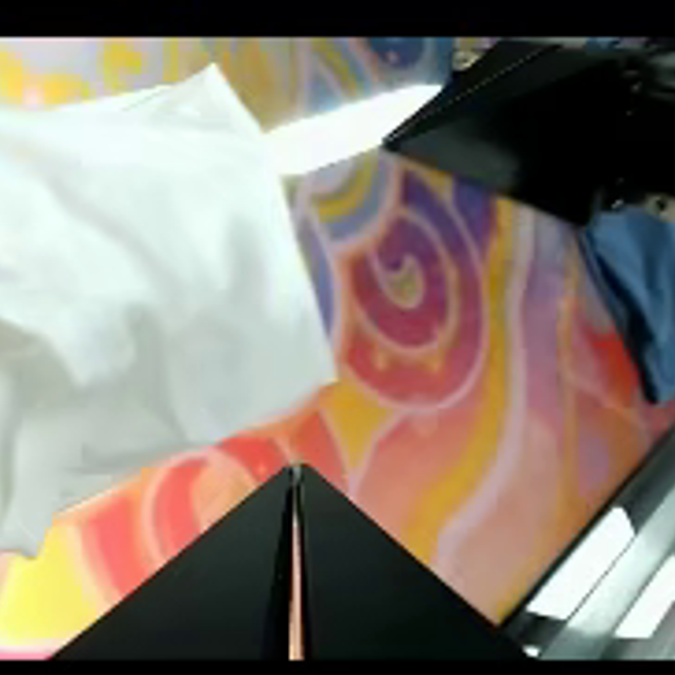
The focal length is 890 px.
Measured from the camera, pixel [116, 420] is 448 millimetres away.
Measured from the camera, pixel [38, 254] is 436 millimetres away.
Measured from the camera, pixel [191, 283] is 497 millimetres away.
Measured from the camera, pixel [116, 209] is 472 millimetres away.
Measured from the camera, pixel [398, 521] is 615 millimetres away.
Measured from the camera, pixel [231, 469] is 520 millimetres away.
